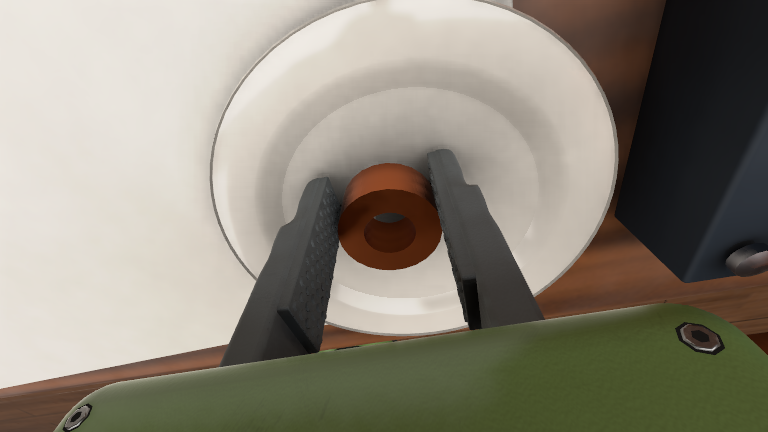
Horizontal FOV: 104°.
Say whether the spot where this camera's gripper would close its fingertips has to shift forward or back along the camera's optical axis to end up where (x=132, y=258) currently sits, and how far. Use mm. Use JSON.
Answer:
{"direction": "forward", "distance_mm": 27}

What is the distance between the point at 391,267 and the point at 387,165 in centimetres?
4.6

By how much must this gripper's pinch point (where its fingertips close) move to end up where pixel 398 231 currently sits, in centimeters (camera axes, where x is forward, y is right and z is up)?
(-0.1, 0.8, -2.8)

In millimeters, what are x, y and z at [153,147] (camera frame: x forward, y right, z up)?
(132, -101, 30)

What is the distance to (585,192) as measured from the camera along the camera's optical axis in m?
0.133

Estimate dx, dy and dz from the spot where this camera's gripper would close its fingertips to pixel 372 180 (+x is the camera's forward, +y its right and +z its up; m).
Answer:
(-0.023, -0.004, -0.006)

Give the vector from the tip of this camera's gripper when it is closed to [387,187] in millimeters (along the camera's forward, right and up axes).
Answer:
(-30, 2, -9)

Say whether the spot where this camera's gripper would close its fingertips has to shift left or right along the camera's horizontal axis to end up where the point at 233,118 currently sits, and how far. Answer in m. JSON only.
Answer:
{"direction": "left", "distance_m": 0.056}

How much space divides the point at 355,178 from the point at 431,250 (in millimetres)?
46

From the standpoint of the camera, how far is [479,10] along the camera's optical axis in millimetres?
93

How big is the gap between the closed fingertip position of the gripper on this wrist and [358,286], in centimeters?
7.2

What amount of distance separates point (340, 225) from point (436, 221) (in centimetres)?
3.9

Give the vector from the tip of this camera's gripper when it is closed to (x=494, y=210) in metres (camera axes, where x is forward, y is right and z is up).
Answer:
(0.002, 0.054, -0.017)

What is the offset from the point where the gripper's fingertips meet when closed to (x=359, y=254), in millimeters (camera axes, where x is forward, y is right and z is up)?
(-11, -10, -37)

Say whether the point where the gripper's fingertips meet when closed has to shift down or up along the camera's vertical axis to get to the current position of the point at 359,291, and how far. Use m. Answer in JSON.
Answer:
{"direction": "down", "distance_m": 0.065}

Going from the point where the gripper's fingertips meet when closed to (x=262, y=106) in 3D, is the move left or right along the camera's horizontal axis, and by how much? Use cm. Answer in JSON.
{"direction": "left", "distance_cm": 4.4}

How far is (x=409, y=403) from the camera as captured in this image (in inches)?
1.58

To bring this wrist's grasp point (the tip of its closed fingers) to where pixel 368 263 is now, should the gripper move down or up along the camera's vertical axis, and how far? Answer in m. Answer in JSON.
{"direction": "down", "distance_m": 0.042}

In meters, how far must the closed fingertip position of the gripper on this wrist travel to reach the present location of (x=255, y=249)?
0.075

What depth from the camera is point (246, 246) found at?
0.496 ft
